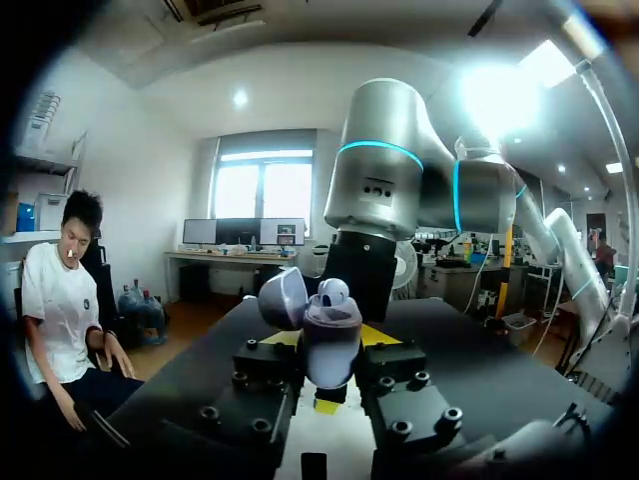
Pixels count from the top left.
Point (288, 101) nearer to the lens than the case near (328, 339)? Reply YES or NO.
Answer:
NO.
